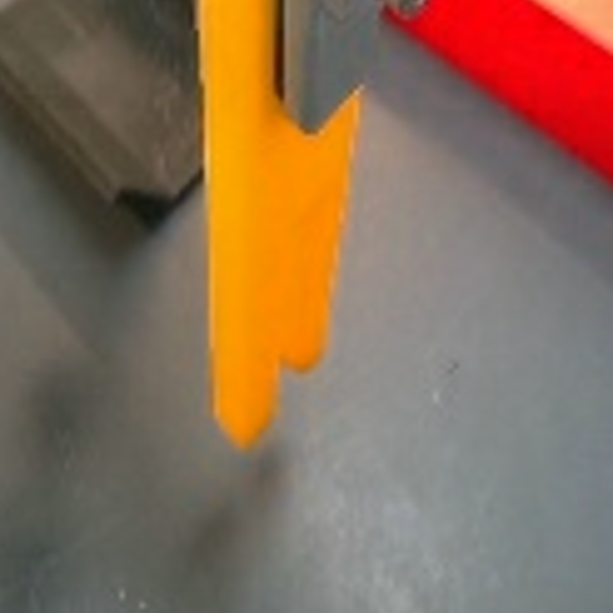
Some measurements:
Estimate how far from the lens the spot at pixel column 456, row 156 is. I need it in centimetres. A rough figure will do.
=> Around 35 cm.
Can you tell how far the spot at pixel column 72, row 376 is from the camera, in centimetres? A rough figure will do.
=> Around 29 cm.
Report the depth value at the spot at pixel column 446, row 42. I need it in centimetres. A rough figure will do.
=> Around 36 cm.
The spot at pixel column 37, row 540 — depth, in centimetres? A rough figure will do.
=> Around 27 cm.
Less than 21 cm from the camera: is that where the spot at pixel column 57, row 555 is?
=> No.
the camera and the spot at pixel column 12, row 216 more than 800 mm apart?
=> No.
